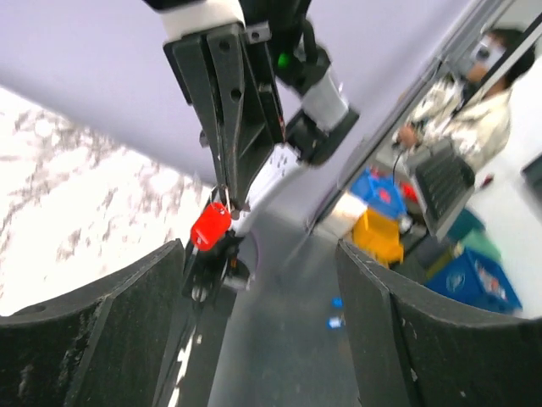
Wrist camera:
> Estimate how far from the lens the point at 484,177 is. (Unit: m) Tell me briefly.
The range from the camera to the point at 484,177 is 2.797 meters.
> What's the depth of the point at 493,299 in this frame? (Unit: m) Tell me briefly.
The point at 493,299 sits 1.997 meters from the camera.
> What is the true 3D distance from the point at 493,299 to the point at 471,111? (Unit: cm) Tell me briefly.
Measured point to point, the point at 493,299 and the point at 471,111 are 119.9 centimeters apart.
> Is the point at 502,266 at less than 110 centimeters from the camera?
Nope
